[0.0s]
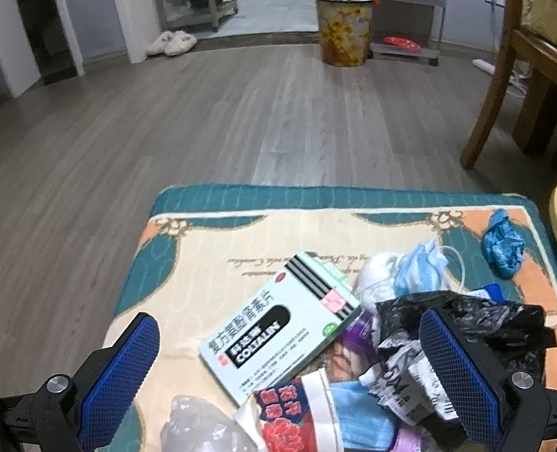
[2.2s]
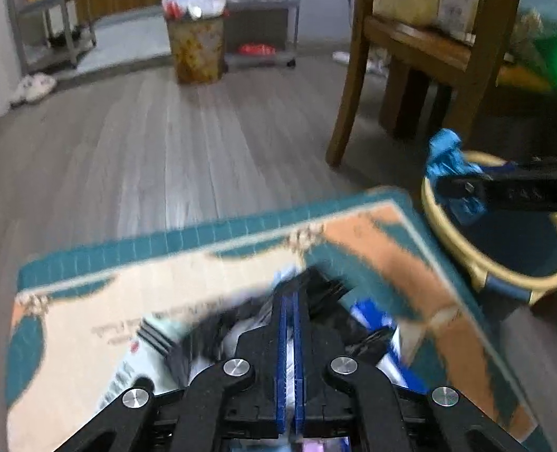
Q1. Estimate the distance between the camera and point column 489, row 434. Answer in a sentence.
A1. That's 4.8 centimeters.

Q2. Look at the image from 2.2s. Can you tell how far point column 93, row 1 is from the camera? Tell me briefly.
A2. Around 212.2 centimeters.

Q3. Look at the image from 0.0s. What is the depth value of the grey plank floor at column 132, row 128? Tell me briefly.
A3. Depth: 100.8 centimeters.

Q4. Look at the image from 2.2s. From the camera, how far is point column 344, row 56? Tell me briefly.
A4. Estimated at 143.6 centimeters.

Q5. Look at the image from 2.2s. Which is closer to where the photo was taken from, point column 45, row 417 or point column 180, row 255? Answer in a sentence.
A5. Pretty sure it's point column 45, row 417.

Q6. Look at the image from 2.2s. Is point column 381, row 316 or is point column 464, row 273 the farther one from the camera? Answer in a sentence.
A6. Point column 464, row 273 is the farther one.

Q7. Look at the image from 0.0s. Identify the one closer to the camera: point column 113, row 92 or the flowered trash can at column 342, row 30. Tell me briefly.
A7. the flowered trash can at column 342, row 30

